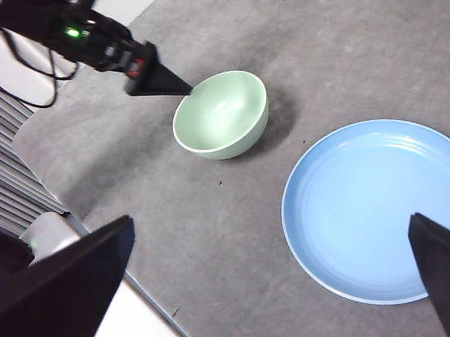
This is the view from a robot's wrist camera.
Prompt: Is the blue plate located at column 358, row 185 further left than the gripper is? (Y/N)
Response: N

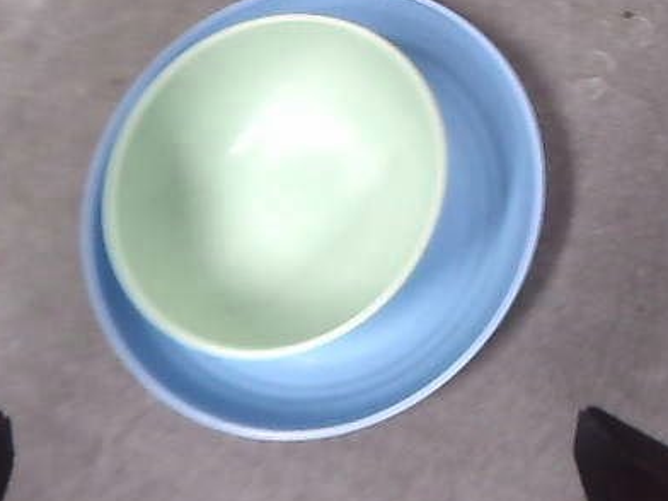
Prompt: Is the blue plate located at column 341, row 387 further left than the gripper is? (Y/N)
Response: N

